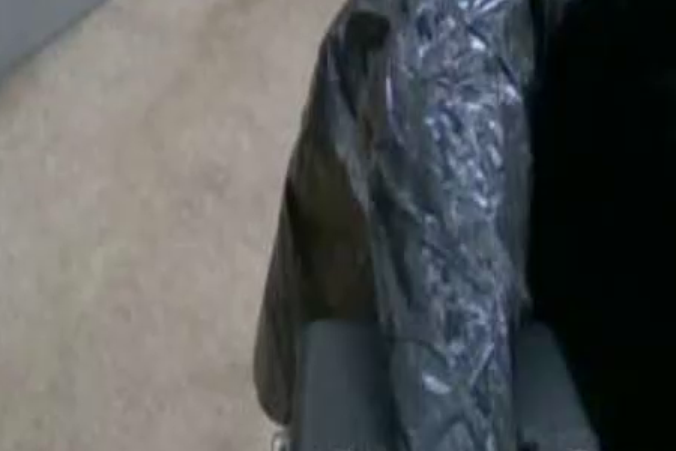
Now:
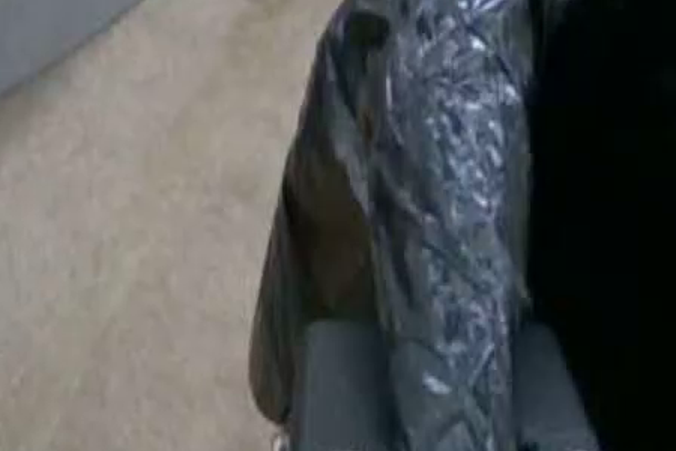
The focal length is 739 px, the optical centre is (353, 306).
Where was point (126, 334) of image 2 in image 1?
[95, 332]
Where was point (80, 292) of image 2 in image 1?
[47, 291]
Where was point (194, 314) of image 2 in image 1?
[164, 311]
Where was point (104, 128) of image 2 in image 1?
[72, 125]
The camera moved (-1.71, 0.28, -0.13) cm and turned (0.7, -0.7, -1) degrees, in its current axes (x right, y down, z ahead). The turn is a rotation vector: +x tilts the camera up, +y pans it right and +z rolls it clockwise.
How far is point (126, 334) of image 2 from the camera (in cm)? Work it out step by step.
Match in image 1: (95, 332)
Lens distortion: small, but non-square pixels can throw off triangulation
Depth by eye ≈ 58.8 cm
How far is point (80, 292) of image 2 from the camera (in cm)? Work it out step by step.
Match in image 1: (47, 291)
Lens distortion: small
Without the rotation = (47, 291) rotated by (-0.7, 0.7, 1) degrees = (58, 295)
Disparity in x = 58 - 80 = -22 px
Pixels from centre = 58 - 353 = -295 px
Depth = (focal length · move right - pixels from centre · move ahead) / disparity = (739 · (-1.71) - (-295) · (-0.13)) / (-22) = (-1263.69 - 38.35) / (-22) = -1302.04 / (-22) = 59.2 cm
